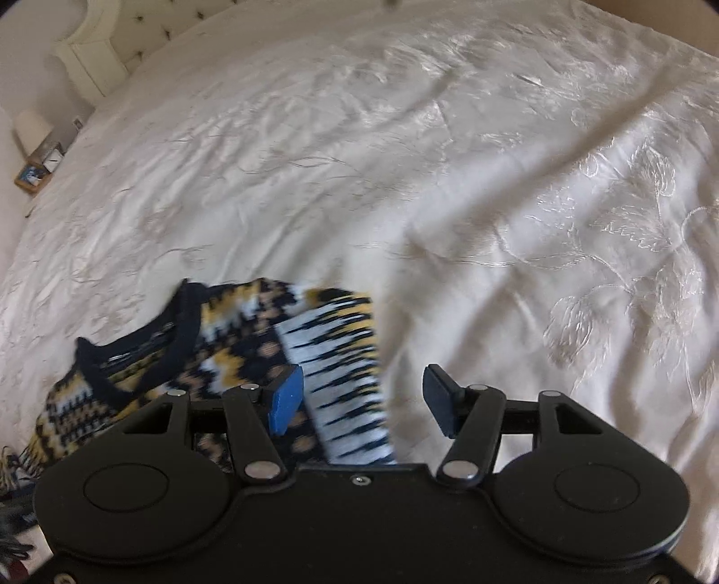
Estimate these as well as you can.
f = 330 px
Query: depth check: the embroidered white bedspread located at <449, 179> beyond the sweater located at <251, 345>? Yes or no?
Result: Yes
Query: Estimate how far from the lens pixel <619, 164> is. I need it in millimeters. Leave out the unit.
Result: 214
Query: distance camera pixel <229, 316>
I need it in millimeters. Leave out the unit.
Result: 253
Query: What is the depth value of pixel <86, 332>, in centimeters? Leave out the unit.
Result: 29.2
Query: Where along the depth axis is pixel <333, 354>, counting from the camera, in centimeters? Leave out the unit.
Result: 21.5
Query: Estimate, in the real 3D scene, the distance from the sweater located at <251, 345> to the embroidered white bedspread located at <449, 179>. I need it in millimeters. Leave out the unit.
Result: 210
